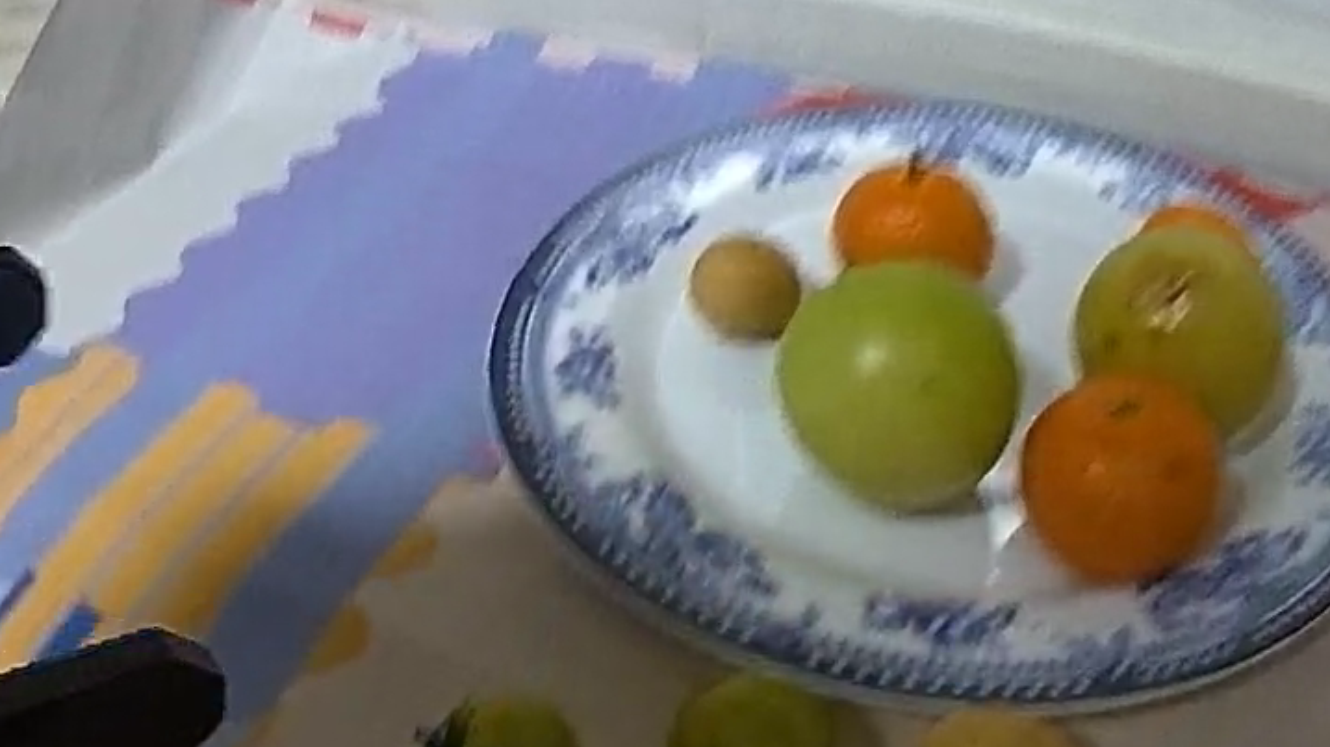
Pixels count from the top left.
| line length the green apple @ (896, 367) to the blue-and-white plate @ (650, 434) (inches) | 2.6 |
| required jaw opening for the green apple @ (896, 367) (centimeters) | 4.9 |
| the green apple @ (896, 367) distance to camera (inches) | 8.5 |
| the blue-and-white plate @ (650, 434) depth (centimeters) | 25.5 |
